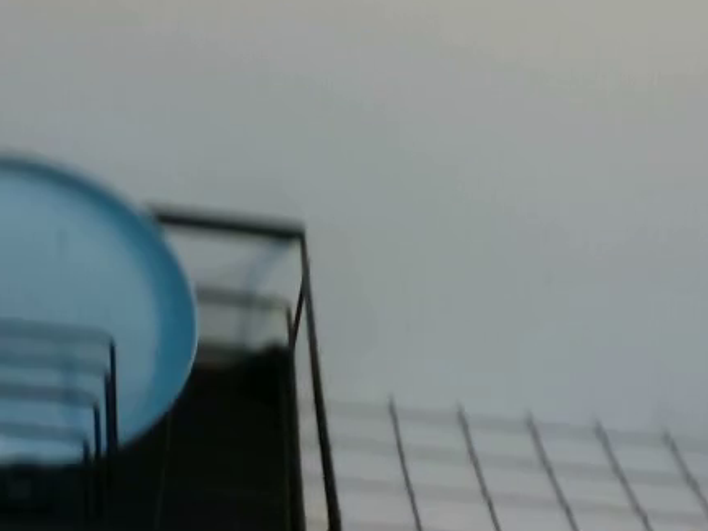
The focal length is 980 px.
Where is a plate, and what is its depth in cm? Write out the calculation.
Pixel: (12, 247)
Edges: (4, 157), (4, 463)
Size in pixels = 463 - 157 = 306 px
Real size ~ 16.1 cm
Depth = focal length * real size / size in pixels = 980 * 16.1 / 306 = 51.6 cm
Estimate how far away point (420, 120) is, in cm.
57.9
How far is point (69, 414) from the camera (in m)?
0.544
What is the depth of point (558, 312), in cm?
65.3
